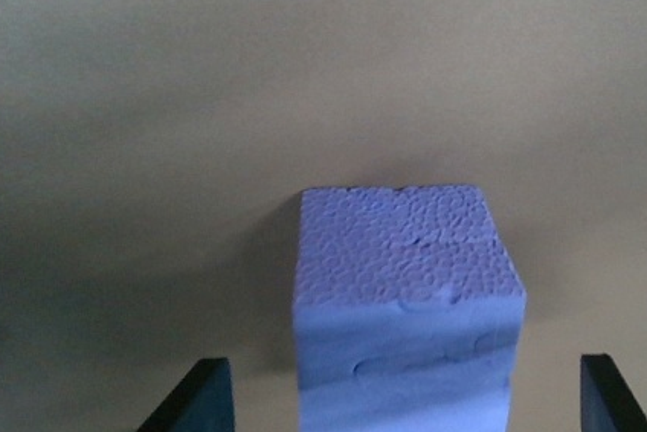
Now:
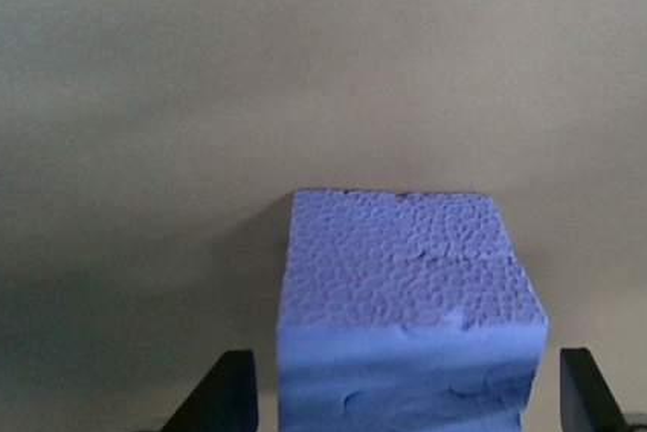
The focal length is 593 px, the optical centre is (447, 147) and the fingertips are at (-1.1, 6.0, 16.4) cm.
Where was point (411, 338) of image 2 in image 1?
[407, 312]
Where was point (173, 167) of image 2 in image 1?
[191, 172]
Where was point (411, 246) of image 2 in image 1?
[407, 234]
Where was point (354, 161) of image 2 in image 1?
[355, 160]
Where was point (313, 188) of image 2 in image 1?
[319, 187]
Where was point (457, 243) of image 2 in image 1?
[447, 230]
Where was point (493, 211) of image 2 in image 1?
[480, 200]
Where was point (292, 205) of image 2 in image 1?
[301, 203]
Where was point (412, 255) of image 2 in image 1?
[408, 242]
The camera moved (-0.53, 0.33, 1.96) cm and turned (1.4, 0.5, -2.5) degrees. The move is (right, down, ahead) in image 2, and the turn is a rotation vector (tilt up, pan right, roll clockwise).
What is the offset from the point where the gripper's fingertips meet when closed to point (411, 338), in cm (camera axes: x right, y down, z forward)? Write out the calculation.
Same point in image 1: (407, 312)
Lens distortion: small
With the camera's turn undone = (407, 312) rotated by (-1.4, -0.5, 2.5) degrees = (394, 326)
Disparity in x = 394 - 411 = -17 px
Pixels from centre = 394 - 447 = -53 px
Depth = (focal length · move right - pixels from centre · move ahead) / disparity = (593 · (-0.53) - (-53) · 1.96) / (-17) = (-314.29 - (-103.88)) / (-17) = -210.41 / (-17) = 12.4 cm
Right of the camera = (x - centre x) · depth / focal length = (411 - 447) · 12.4 / 593 = -0.8 cm
Down from the camera = (y - centre y) · depth / focal length = (338 - 147) · 12.4 / 593 = 4.0 cm
From the fingertips = (right, down, depth) - fingertips = (-0.8, 4.0, 12.4) - (-1.1, 6.0, 16.4) = (0.3, -2.0, -4.0) cm
Between the fingers? no
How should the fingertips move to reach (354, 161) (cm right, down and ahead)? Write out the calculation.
Same point in image 1: (355, 160)
Lens distortion: small
With the camera's turn undone = (355, 160) rotated by (-1.4, -0.5, 2.5) degrees = (349, 170)
Disparity in y = 170 - 161 = 9 px, too small to triangulate
Depth ≈ 16.6 cm
Right of the camera = (x - centre x) · depth / focal length = (354 - 447) · 16.6 / 593 = -2.6 cm
Down from the camera = (y - centre y) · depth / focal length = (161 - 147) · 16.6 / 593 = 0.4 cm
From the fingertips = (right, down, depth) - fingertips = (-2.6, 0.4, 16.6) - (-1.1, 6.0, 16.4) = (-1.5, -5.6, 0.2) cm
Between the fingers? no
